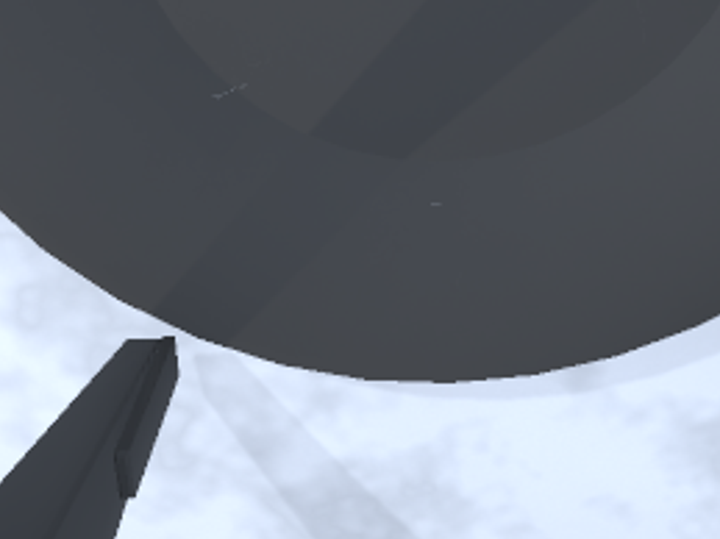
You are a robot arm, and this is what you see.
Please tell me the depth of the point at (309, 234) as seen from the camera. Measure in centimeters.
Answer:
14.3 centimeters
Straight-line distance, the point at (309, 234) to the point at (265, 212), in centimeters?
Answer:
0.7 centimeters
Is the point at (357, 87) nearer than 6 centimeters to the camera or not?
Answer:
no
